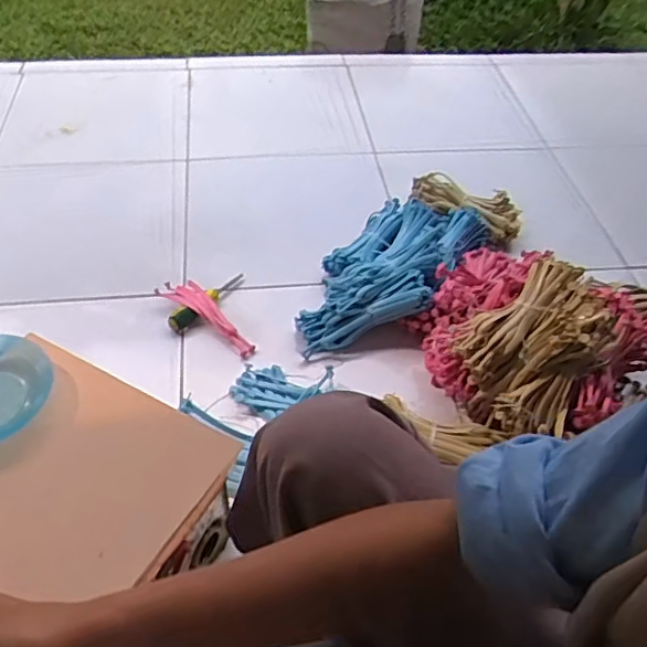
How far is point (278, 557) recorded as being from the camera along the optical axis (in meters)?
0.358

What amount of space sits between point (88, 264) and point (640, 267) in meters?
1.092

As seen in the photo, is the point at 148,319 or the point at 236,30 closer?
the point at 148,319

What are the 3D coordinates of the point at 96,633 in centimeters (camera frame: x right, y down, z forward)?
(-11.3, 15.4, 32.0)

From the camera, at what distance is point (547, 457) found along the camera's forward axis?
332 millimetres

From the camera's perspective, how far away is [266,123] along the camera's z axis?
1549 mm

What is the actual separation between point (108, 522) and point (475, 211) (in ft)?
2.586

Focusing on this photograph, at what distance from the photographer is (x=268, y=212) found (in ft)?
4.851

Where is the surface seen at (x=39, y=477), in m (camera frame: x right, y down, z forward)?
(-0.247, 0.134, 0.561)

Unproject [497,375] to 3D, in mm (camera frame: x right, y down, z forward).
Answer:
(224, 68, 830)

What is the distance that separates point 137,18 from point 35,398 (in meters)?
1.899

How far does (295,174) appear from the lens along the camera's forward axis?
1.356m

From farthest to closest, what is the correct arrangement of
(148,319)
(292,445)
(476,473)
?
(148,319) → (292,445) → (476,473)

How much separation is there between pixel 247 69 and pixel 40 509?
3.945 ft

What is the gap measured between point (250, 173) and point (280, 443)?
1017 millimetres

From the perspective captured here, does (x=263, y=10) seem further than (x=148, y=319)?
Yes

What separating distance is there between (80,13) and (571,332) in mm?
1964

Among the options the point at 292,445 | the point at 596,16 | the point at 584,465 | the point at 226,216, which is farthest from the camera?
the point at 596,16

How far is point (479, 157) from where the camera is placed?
135.8 cm

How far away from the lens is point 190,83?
1.461m

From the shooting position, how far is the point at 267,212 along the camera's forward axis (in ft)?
4.850

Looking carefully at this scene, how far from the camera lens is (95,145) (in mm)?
1412

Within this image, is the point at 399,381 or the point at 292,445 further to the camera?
the point at 399,381
